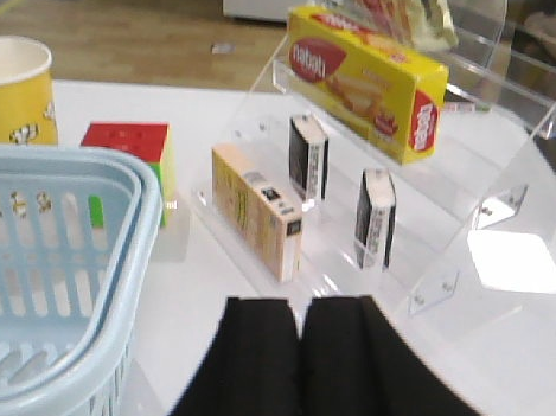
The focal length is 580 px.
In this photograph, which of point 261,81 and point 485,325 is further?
point 261,81

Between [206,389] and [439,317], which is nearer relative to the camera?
[206,389]

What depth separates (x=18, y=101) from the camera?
573 mm

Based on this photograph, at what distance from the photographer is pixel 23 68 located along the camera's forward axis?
2.055 feet

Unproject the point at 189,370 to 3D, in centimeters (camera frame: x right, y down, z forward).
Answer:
(-7.6, 14.0, 51.3)

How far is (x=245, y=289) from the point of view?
0.591 m

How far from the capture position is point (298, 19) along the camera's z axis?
57.9 cm

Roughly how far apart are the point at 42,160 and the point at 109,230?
7.2 cm

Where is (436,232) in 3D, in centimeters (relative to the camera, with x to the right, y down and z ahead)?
(18.4, 2.9, 67.6)

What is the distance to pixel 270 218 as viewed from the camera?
56.3 cm

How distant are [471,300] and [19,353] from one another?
1.393ft

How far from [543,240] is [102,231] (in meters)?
0.411

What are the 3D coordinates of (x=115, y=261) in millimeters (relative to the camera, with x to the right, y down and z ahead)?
(-95, 31, 348)

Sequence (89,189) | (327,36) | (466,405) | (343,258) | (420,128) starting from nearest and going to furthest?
(466,405)
(89,189)
(420,128)
(327,36)
(343,258)

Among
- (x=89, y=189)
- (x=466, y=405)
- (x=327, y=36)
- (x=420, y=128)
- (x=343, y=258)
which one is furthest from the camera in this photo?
(x=343, y=258)

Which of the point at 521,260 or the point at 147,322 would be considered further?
the point at 521,260

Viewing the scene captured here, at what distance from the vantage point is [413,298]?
45.9 cm

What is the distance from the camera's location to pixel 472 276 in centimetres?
62.0

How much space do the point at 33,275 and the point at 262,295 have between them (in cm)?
20.9

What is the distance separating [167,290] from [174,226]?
0.099 meters

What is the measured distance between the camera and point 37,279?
1.618ft

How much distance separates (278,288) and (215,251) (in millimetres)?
88

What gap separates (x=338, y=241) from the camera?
53.5 centimetres
